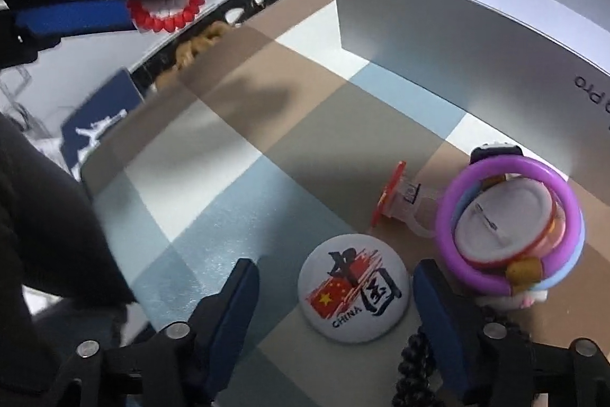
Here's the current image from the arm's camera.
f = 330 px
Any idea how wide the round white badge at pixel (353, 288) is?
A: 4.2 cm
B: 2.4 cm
A: 4.2 cm
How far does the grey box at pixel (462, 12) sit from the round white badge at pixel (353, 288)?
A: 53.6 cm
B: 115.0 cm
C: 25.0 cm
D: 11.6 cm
D: 11.6 cm
